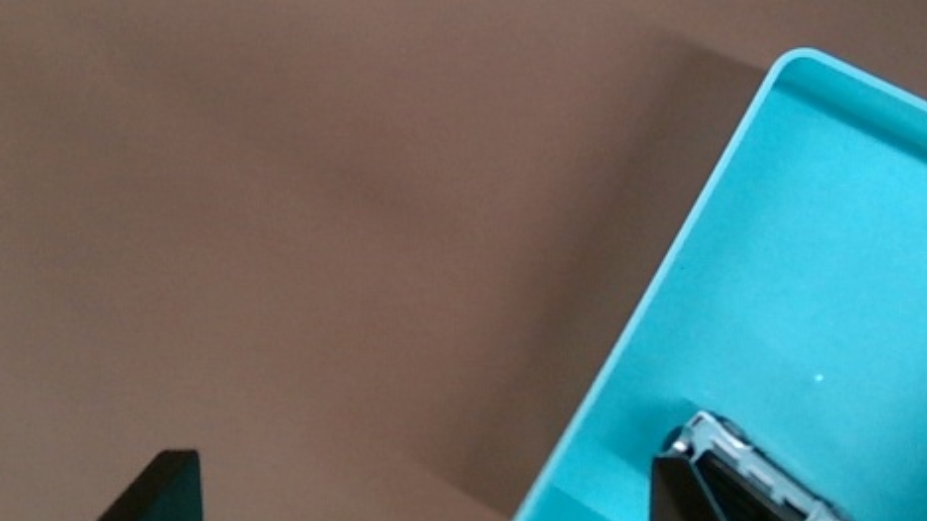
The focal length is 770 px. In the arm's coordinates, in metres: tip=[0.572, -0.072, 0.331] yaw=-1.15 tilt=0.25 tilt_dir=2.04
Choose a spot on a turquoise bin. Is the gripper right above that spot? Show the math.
Turquoise bin: at (880, 290)
Spot straight below the gripper: (588, 223)
Error right in the picture ≈ 0.168 m
Error up in the picture ≈ -0.034 m
Picture right, in the arm's axes = (cos(yaw), sin(yaw)) = (cos(-1.15), sin(-1.15)) = (0.408, -0.913)
Picture up, in the arm's axes = (-sin(yaw), cos(yaw)) = (0.913, 0.408)
Move = error right · picture right + error up · picture up = 0.168 · (0.408, -0.913) + (-0.034) · (0.913, 0.408) = (0.038, -0.167) m
New position = tip + move = (0.572, -0.072) + (0.038, -0.167) = (0.610, -0.239) m
Distance to move = √(0.038² + (-0.167)²) = 0.171 m
Lined up (within 0.02 m)? 0.171 ≥ 0.02, so no
